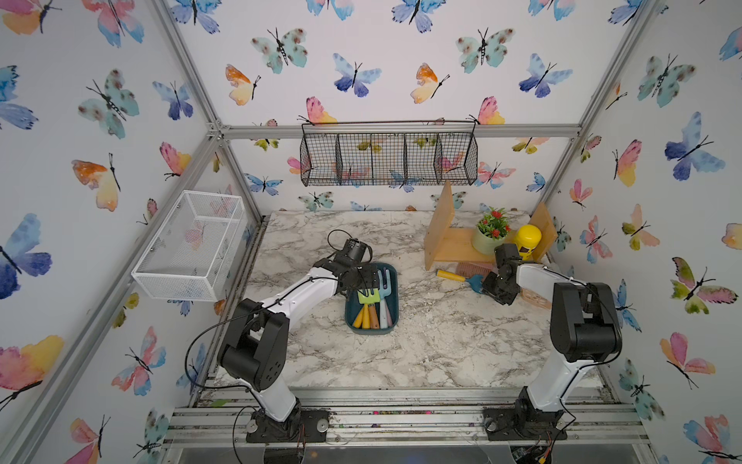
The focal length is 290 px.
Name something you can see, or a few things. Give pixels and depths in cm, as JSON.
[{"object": "teal claw rake yellow handle", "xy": [366, 310], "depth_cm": 92.0}, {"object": "teal plastic storage box", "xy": [353, 306], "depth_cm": 95.8}]
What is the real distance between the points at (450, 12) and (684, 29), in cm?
59.1
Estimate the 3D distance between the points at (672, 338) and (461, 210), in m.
0.76
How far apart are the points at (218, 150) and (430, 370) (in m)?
0.98
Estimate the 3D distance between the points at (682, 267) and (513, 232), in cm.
39.8
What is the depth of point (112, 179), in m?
0.63
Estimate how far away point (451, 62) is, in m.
0.83
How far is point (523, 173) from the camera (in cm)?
111.1
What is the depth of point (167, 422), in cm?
75.3
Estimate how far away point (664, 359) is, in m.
0.69
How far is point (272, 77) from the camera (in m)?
0.84
